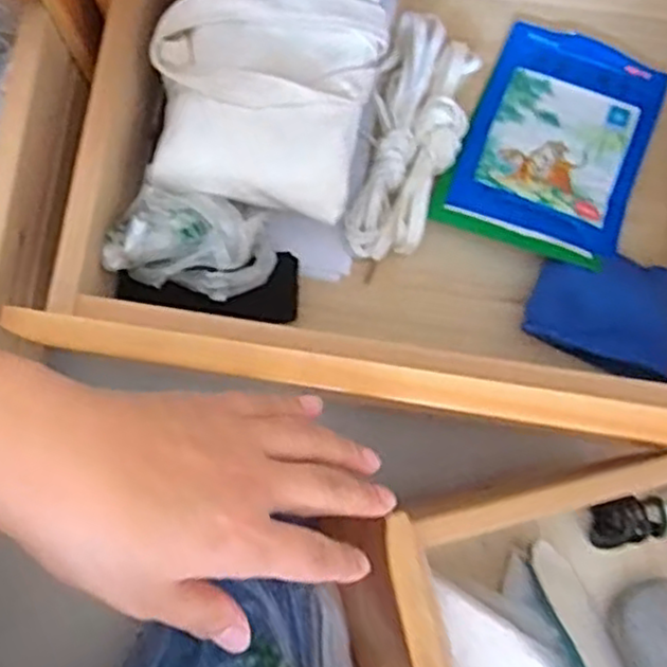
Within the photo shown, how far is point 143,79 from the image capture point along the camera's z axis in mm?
462

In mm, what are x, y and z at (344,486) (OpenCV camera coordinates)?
(4, 63, 322)

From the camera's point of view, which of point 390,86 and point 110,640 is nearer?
point 390,86

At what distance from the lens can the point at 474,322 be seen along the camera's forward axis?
519mm

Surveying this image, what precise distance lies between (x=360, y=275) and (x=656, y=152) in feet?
0.724

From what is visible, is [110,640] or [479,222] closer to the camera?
[479,222]

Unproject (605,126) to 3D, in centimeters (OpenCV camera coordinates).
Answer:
(18.4, -14.2, 52.6)

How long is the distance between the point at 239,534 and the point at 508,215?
317 millimetres

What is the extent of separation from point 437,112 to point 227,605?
33.9 cm

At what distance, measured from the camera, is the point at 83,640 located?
60.6cm

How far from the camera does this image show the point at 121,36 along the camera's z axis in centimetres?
43.9

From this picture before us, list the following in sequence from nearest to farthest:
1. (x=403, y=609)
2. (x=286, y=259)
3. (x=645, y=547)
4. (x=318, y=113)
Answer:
(x=403, y=609) → (x=318, y=113) → (x=286, y=259) → (x=645, y=547)

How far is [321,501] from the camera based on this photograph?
0.310 m

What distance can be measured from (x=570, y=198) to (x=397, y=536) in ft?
0.825

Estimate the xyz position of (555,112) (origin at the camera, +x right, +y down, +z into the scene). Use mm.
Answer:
(151, -153, 527)

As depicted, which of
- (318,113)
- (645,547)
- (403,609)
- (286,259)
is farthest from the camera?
(645,547)

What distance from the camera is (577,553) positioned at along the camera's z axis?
0.571 meters

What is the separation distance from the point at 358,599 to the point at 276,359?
0.779ft

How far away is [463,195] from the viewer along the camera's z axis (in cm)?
51.1

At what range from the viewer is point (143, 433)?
0.255m

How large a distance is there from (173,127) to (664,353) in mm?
329

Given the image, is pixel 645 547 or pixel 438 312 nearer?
pixel 438 312

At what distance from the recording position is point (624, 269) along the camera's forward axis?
49.9 centimetres
